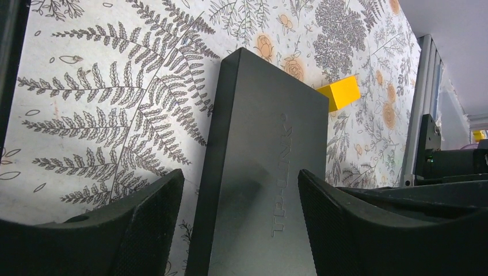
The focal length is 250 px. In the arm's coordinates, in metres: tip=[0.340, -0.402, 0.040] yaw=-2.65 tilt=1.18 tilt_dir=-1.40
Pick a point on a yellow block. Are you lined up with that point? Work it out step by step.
Yellow block: at (341, 91)
Where the gripper would land if lowered vertically: (240, 171)
Offset right in the image ≈ 0.117 m
Offset up in the image ≈ 0.081 m
Image right, in the arm's axes = (cos(yaw), sin(yaw)) = (cos(-2.65), sin(-2.65)) = (-0.882, -0.472)
Image up, in the arm's axes = (-sin(yaw), cos(yaw)) = (0.472, -0.882)
Move = offset right * image right + offset up * image up = 0.117 * (-0.882, -0.472) + 0.081 * (0.472, -0.882) = (-0.065, -0.127) m
Target = tip + move = (0.340, -0.402) + (-0.065, -0.127) = (0.275, -0.529) m
Length of the move = sqrt((-0.065)^2 + (-0.127)^2) = 0.143 m
Lined up (within 0.02 m)? 0.143 >= 0.02, so no
